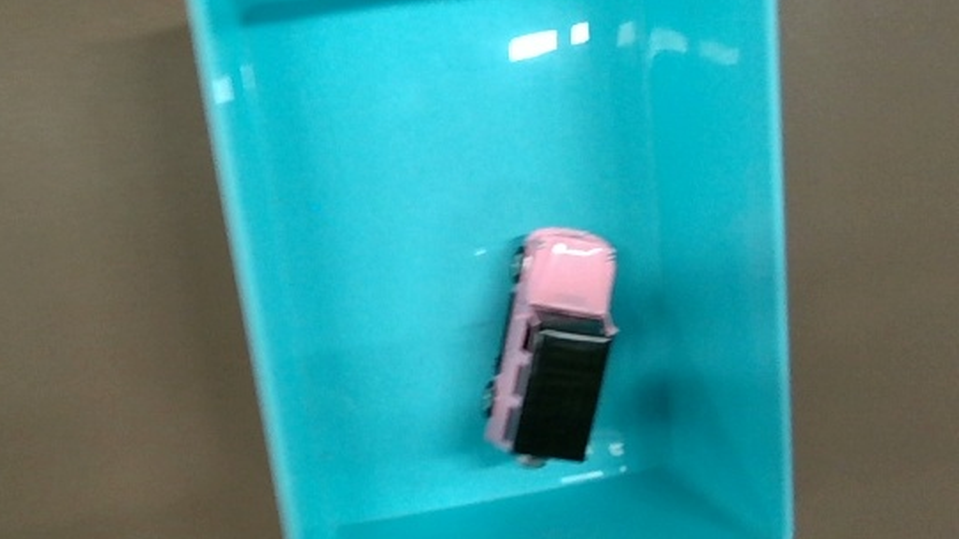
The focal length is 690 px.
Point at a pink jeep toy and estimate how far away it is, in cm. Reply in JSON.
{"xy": [539, 401], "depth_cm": 33.8}
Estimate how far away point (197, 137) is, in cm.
32.2
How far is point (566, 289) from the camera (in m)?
0.338
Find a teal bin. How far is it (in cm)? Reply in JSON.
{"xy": [445, 73], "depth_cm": 33.7}
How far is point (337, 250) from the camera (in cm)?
34.7
